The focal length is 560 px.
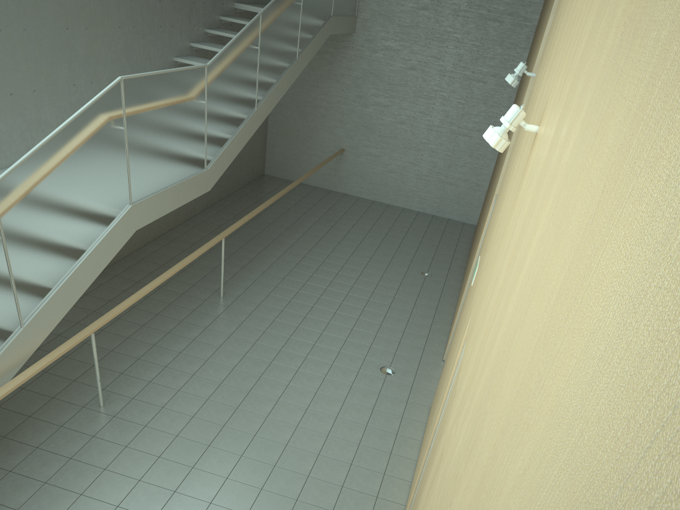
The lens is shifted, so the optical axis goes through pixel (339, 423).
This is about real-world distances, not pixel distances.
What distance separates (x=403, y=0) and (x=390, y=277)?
5.23 m

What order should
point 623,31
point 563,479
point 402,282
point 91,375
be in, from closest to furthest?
point 563,479, point 623,31, point 91,375, point 402,282

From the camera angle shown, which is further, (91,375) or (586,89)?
(91,375)

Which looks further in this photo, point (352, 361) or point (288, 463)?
point (352, 361)

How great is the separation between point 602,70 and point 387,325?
21.4 feet

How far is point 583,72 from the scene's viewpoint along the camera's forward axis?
1.44m

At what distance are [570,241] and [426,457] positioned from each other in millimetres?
3308

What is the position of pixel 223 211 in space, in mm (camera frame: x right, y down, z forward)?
(-2081, -3791, 10072)

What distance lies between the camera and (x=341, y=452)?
542 centimetres

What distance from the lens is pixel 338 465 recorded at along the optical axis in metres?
5.27

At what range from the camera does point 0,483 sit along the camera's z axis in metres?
4.49

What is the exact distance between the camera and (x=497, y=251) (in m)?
2.73

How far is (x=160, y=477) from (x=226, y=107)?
14.3 ft

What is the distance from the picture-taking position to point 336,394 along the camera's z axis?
6.16 meters

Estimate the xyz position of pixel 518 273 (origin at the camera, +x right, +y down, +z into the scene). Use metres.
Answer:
(0.50, -0.42, 1.59)

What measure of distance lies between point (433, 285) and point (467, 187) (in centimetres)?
368

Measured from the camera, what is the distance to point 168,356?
6.24 meters

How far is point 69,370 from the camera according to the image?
578 cm

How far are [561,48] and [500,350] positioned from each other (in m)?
1.83

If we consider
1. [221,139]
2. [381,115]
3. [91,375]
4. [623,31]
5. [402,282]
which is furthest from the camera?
[381,115]

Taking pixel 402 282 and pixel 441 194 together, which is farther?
pixel 441 194

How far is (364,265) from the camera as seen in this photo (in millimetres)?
9130

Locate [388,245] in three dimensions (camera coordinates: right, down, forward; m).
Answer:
(0.87, -3.17, 10.01)
